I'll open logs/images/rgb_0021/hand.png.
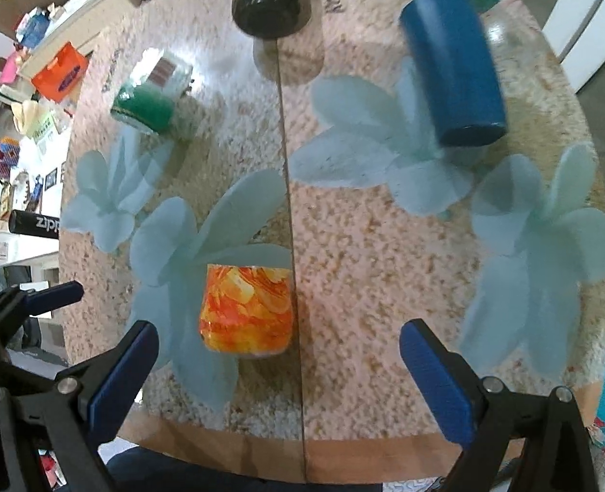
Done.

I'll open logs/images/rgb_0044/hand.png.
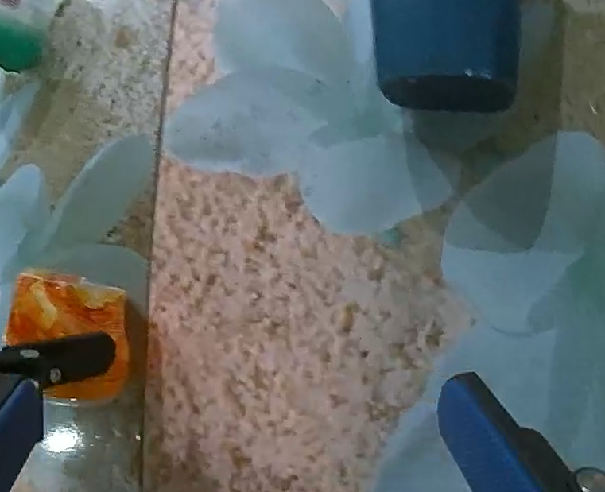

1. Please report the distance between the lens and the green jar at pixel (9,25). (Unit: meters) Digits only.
0.26
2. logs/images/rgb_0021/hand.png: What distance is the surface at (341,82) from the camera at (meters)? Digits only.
0.24
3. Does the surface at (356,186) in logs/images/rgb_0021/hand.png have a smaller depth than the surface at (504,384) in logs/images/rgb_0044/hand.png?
nope
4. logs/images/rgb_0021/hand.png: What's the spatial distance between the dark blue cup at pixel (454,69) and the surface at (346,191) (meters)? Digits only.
0.13
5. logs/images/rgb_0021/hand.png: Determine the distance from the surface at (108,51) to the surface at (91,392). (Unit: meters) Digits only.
0.51
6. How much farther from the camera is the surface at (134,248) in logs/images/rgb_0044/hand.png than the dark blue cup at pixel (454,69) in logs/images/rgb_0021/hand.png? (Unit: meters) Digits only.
0.09
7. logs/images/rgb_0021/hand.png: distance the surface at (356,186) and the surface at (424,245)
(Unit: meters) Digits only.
0.07
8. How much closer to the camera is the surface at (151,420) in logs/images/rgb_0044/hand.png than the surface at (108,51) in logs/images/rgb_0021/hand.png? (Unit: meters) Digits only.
0.07
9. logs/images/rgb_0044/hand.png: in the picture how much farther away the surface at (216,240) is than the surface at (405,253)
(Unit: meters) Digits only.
0.03
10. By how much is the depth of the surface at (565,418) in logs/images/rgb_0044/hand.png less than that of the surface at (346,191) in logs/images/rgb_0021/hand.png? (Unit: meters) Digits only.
0.05
